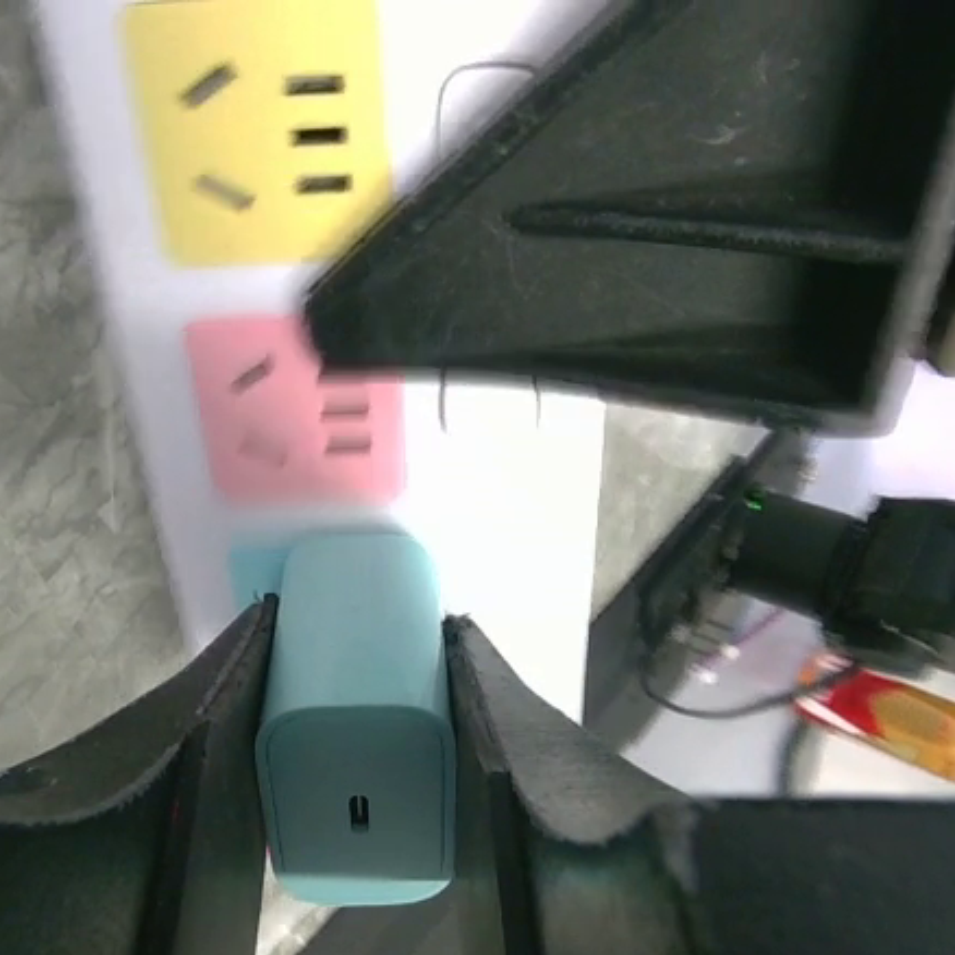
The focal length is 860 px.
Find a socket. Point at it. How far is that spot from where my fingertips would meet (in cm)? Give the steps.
Where the fingertips would meet: pixel (368, 630), depth ≈ 14.9 cm
Socket: pixel (258, 103), depth ≈ 11.7 cm
Ahead = object depth - fingertip depth = 11.7 - 14.9 = -3.2 cm
Right of the fingertips ≈ -1.4 cm
Down from the fingertips ≈ -7.6 cm
Straight-line distance = √(ahead² + right² + down²) = √((-3.2)² + (-1.4)² + (-7.6)²) = 8.4 cm
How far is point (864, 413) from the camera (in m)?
0.108
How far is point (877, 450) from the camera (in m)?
0.731
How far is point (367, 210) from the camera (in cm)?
12.2
